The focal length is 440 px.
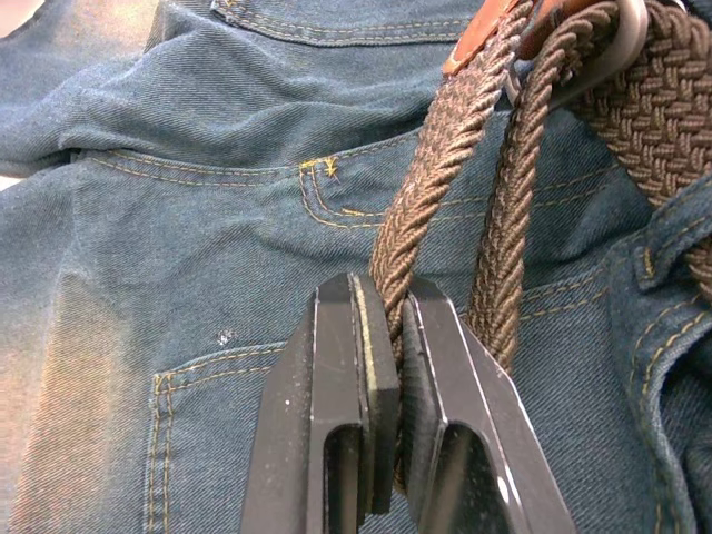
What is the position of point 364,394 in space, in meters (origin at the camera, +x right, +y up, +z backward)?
(0.002, -0.019, -0.064)

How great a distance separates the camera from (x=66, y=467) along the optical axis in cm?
16.9

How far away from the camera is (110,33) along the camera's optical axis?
0.296 meters

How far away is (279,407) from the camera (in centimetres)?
6.3

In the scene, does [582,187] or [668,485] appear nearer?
[668,485]

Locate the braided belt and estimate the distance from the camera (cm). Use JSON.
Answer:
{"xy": [428, 211], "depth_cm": 8.6}

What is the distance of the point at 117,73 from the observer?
0.228 metres

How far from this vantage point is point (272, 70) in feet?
0.669

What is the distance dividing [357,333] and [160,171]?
17.6 centimetres

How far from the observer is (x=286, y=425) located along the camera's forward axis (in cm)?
6.0

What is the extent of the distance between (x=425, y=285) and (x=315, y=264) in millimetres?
78

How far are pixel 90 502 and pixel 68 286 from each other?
0.103 m

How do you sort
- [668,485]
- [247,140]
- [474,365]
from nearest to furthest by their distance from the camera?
[474,365]
[668,485]
[247,140]

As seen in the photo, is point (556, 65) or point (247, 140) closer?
point (556, 65)

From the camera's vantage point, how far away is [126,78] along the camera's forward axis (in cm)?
21.3

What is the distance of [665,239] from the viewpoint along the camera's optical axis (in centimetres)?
9.6

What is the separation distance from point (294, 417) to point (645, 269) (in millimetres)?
93

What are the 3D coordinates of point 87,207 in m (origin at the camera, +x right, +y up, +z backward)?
(-0.135, 0.029, -0.224)
